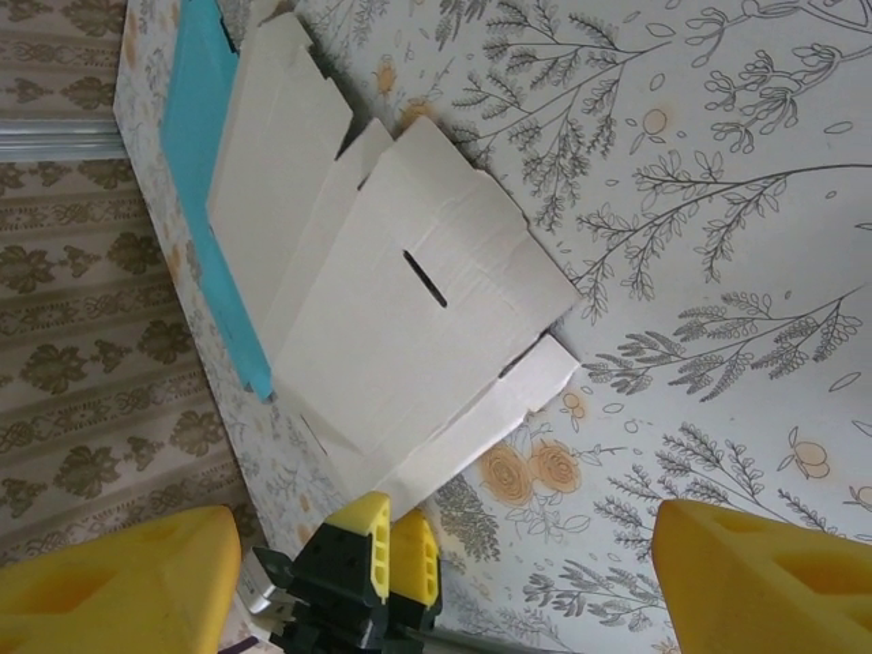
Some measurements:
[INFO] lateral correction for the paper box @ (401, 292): Left.
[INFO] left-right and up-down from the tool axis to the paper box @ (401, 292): 22 mm left and 39 mm down.
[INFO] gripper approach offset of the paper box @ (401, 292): 215 mm.
